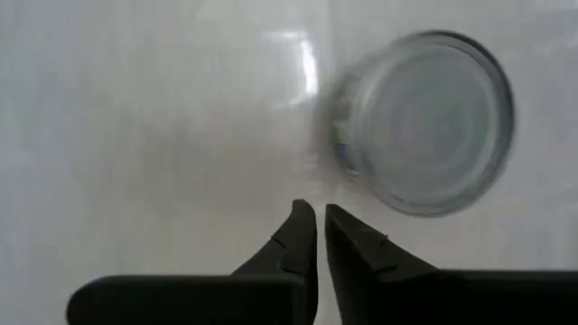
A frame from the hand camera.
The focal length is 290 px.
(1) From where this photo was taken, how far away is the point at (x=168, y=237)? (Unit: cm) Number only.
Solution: 15.0
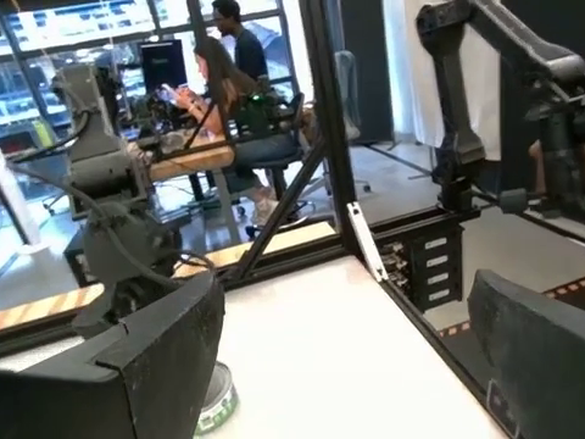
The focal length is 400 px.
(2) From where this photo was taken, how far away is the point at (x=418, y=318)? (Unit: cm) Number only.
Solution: 56.3
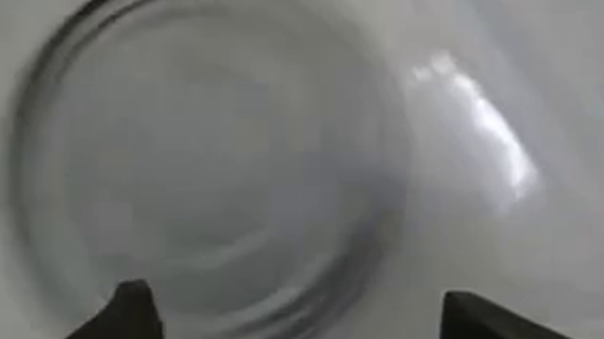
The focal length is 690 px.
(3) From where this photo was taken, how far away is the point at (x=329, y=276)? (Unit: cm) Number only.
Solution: 16.9
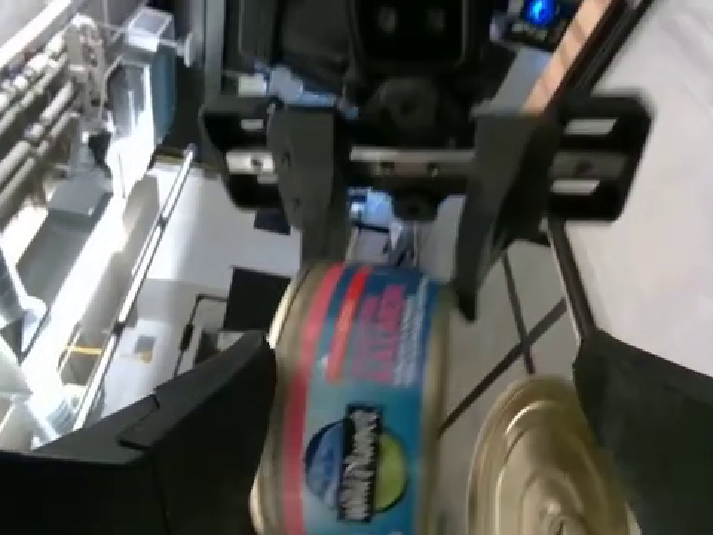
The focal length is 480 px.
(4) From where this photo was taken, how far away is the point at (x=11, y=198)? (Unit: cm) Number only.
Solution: 318.9
